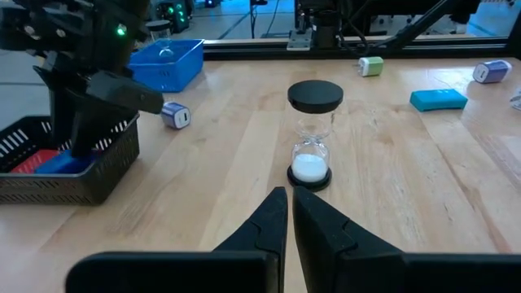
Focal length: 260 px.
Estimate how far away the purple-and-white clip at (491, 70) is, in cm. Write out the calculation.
True size ~ 3.3 cm
Endpoints: (491, 61), (493, 82)
Size in pixels = sqrt((493 - 491)**2 + (82 - 61)**2) = 21 px
Distance from the camera = focal length * true size / size in pixels = 260 * 3.3 / 21 = 40.9 cm
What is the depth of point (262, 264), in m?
0.035
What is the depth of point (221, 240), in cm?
22.5
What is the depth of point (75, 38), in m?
0.222
